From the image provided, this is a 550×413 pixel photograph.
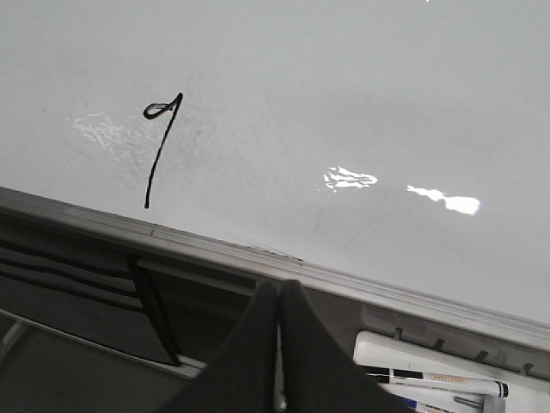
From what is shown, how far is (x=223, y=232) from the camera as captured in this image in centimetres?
34.9

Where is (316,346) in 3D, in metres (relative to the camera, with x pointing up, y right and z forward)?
(-0.028, 0.007, 0.079)

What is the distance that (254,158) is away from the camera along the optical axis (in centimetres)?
33.6

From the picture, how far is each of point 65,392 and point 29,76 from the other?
3.289 feet

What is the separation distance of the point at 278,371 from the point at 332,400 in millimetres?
28

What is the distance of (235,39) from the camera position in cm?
32.9

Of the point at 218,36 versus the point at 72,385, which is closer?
the point at 218,36

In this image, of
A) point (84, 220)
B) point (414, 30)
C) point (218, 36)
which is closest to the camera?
point (414, 30)

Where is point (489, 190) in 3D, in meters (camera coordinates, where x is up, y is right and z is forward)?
(0.005, 0.146, 0.294)

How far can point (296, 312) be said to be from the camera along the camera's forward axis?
9.2 cm

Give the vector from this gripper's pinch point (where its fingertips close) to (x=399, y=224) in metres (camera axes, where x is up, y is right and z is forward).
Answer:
(0.012, 0.089, 0.195)

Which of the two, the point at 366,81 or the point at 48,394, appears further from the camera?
the point at 48,394

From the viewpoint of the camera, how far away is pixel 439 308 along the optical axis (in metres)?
0.31

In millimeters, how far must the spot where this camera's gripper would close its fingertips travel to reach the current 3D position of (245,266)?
228

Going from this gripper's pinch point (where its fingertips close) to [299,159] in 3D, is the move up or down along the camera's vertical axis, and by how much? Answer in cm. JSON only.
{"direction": "up", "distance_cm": 6.1}

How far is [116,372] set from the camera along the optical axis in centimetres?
112.9

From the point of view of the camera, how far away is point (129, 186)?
1.208ft

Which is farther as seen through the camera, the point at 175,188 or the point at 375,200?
the point at 175,188

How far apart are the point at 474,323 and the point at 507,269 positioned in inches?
1.76

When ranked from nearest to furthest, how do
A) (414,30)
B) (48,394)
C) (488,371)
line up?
(414,30) → (488,371) → (48,394)

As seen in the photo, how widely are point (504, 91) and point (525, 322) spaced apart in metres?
0.16

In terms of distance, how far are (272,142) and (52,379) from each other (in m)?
1.12

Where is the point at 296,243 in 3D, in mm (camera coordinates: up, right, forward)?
(-37, 15, 334)

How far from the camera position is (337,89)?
1.028ft

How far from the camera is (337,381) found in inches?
2.67

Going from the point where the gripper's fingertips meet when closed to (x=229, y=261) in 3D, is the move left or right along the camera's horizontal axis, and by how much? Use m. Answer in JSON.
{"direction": "left", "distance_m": 0.041}

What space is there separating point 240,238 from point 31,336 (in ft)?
3.70
